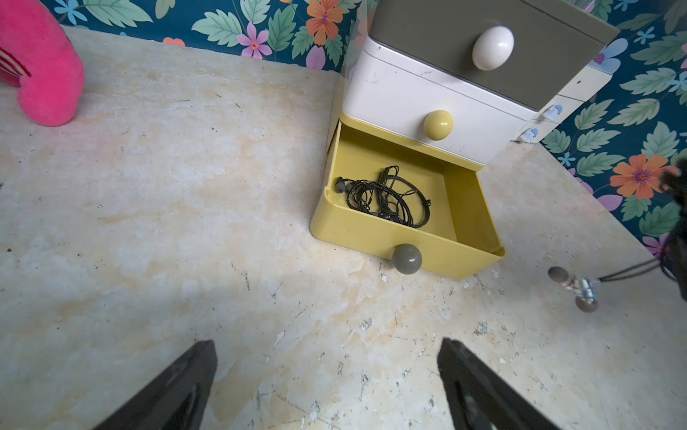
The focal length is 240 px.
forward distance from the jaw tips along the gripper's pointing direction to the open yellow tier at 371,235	14.5 cm
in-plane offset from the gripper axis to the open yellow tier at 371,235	right by 3.9 cm, then down by 3.6 cm
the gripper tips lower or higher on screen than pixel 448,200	lower
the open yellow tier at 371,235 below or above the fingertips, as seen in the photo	above
